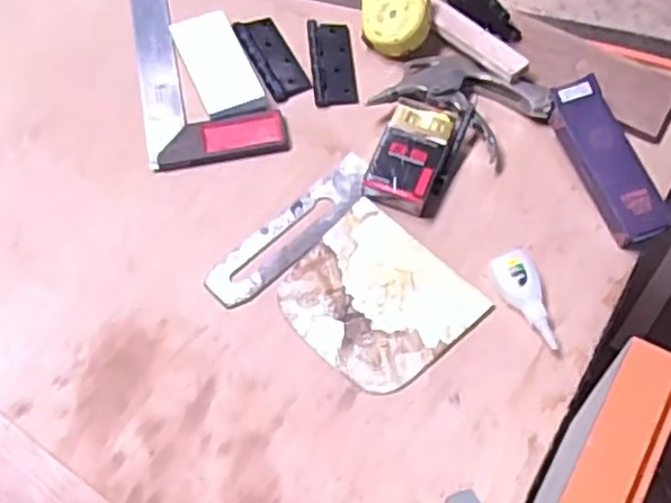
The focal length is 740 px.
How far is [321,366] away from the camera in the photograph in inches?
22.95

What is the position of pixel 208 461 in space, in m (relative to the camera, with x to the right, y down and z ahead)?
(-0.094, 0.156, 0.547)

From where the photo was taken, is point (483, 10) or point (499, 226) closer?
point (499, 226)

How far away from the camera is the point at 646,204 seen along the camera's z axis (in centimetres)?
62.7

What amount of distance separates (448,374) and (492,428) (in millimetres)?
53

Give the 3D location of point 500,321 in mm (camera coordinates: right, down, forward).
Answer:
(134, 57, 599)

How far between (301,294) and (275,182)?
0.374ft

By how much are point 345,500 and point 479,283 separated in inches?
8.20

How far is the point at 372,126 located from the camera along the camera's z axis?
0.69m

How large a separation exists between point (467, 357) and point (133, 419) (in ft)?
0.87

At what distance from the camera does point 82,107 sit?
69.9cm

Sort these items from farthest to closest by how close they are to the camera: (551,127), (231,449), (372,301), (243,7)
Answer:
(243,7)
(551,127)
(372,301)
(231,449)

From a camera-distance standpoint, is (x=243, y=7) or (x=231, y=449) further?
(x=243, y=7)

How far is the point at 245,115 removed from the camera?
691 millimetres

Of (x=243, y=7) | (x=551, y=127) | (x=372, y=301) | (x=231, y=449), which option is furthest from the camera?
(x=243, y=7)

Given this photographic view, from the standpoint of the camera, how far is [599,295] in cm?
61.4

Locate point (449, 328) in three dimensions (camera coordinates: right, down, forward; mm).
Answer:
(93, 62, 596)

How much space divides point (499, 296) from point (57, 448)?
0.36 meters

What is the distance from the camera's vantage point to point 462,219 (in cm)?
64.7

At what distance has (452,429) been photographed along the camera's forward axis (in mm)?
555

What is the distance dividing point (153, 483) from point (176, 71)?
0.39m

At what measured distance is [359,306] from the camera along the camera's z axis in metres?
0.61
